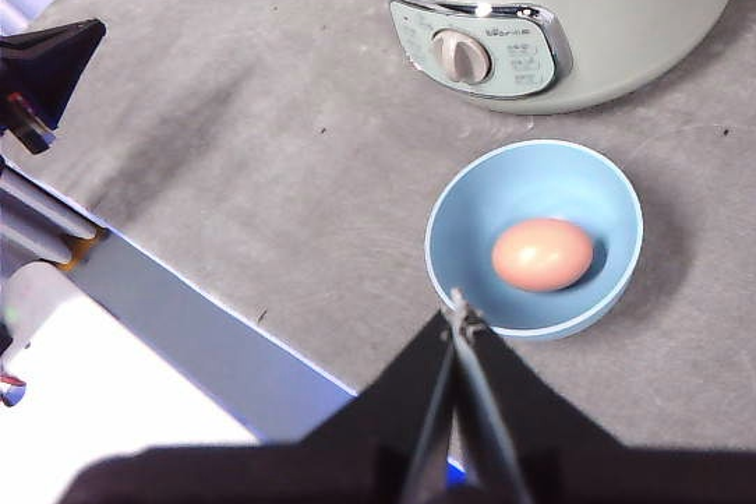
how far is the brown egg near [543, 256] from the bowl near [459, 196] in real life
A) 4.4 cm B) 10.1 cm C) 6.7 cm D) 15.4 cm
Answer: C) 6.7 cm
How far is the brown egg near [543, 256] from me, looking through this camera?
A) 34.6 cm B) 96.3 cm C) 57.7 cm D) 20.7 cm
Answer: A) 34.6 cm
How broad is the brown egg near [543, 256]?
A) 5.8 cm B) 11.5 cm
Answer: A) 5.8 cm
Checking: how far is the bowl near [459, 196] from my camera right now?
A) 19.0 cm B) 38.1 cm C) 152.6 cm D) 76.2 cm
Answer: B) 38.1 cm
